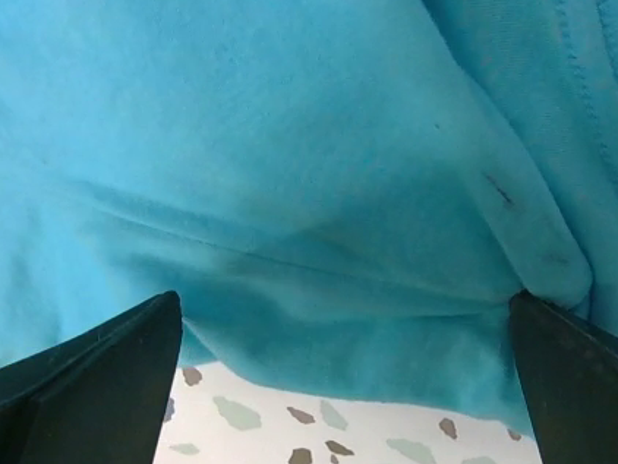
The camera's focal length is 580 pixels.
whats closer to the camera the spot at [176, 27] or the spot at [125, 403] spot at [125, 403]
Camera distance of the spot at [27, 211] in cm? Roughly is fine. 20
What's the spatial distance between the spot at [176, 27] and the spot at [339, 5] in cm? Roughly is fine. 4
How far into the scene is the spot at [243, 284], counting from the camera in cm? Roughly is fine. 17
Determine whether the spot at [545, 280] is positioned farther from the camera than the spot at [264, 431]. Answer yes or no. No.
